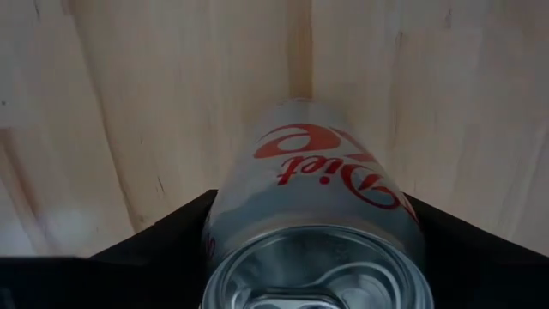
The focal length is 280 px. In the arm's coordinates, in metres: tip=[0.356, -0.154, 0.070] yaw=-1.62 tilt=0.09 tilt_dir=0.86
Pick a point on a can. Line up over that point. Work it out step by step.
Can: at (317, 181)
Going straight down, the gripper lands at: (302, 205)
Error right in the picture ≈ 0.003 m
Error up in the picture ≈ 0.025 m
Picture right, in the arm's axes = (cos(yaw), sin(yaw)) = (cos(-1.62), sin(-1.62)) = (-0.049, -0.999)
Picture up, in the arm's axes = (-sin(yaw), cos(yaw)) = (0.999, -0.049)
Move = error right × picture right + error up × picture up = 0.003 × (-0.049, -0.999) + 0.025 × (0.999, -0.049) = (0.025, -0.004) m
Target = tip + move = (0.356, -0.154) + (0.025, -0.004) = (0.381, -0.158) m
Length of the move = √(0.025² + (-0.004)²) = 0.025 m
Lined up before moving (within 0.02 m)? 0.025 ≥ 0.02, so no
